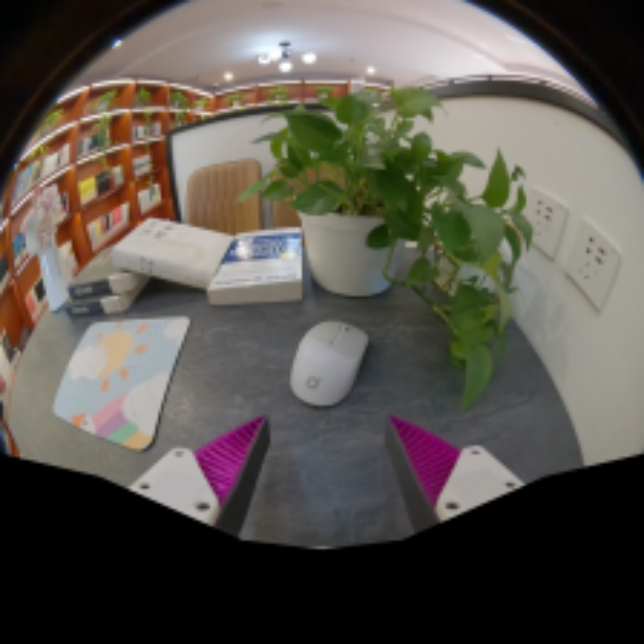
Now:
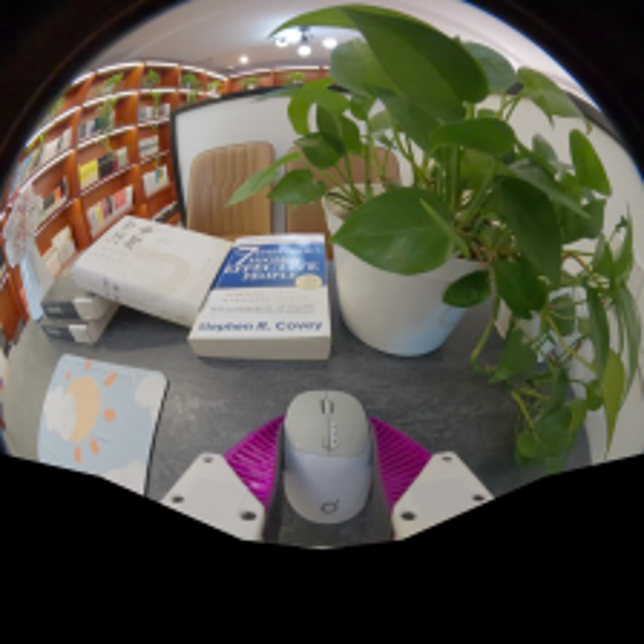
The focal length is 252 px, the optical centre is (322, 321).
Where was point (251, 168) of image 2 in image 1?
[241, 183]
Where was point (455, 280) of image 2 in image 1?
[370, 231]
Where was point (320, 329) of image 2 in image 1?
[297, 277]
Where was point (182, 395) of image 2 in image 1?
[200, 328]
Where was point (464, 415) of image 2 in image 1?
[402, 330]
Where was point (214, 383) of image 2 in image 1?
[224, 318]
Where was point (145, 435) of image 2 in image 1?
[171, 354]
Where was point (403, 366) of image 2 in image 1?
[355, 302]
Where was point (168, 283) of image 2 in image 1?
[190, 259]
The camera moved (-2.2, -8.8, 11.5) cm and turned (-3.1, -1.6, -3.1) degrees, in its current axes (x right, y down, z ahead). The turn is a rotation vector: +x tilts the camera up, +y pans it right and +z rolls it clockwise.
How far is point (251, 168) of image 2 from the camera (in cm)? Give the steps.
Same point in image 1: (241, 183)
Lens distortion: too large to triangulate
Depth ≈ 90.9 cm
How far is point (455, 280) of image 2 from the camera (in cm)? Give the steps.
Same point in image 1: (370, 231)
Lens distortion: too large to triangulate
Depth ≈ 15.7 cm
